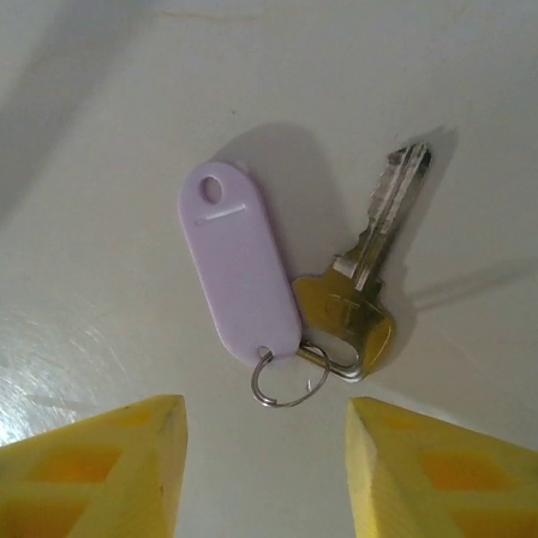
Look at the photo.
1. Should the TCP slide left or right to align with the loose key located at (366,257)? Tell me briefly.
Should be right.
2. fingers -> the lilac tag located at (237,263): lateral, vertical, depth? Answer in a sentence.
Shift 0.3 in to the left, 0.9 in up and 0.9 in forward.
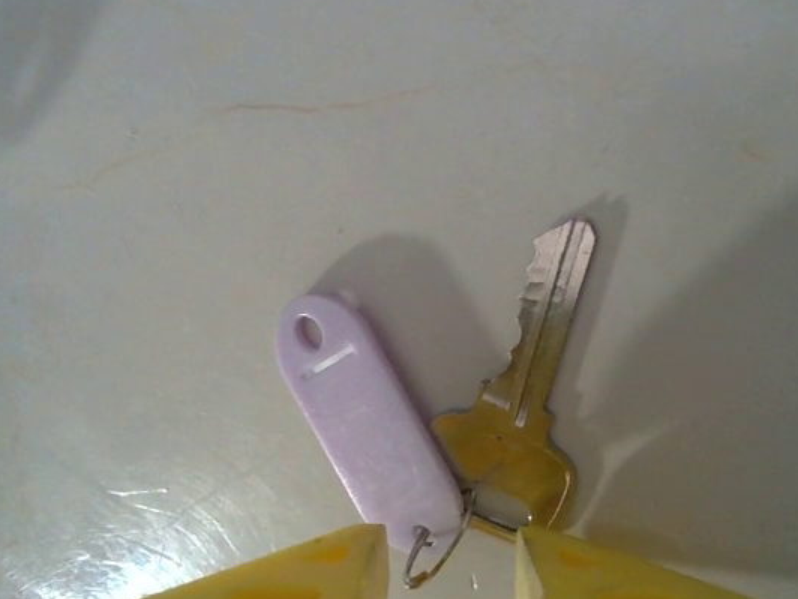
3. Should the TCP slide left or right to align with the brass key located at (545,356)? Tell me briefly.
Should be right.
4. fingers -> the lilac tag located at (365,425): lateral, vertical, depth? Answer in a sentence.
Shift 0.6 in to the left, 0.6 in up and 0.5 in forward.
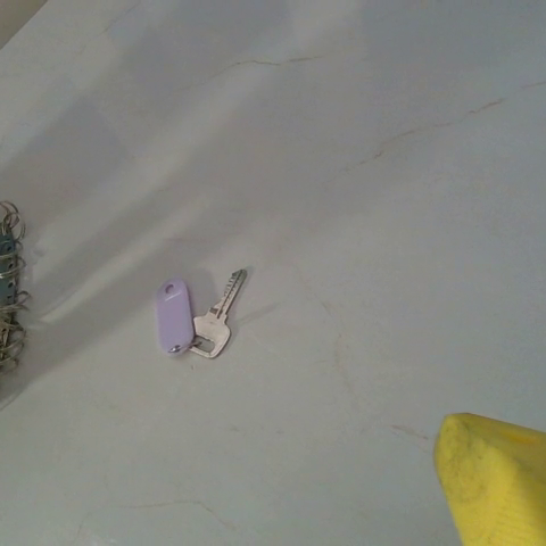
5. Should the TCP slide left or right to align with the lilac tag located at (172,317)? Tell me briefly.
Should be left.
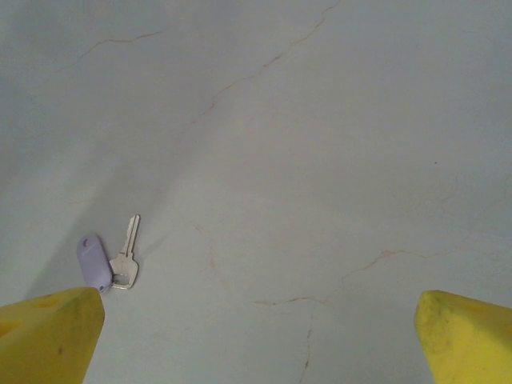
6. Should the TCP slide left or right to align with the lilac tag located at (94,262)? Tell me briefly.
Should be left.
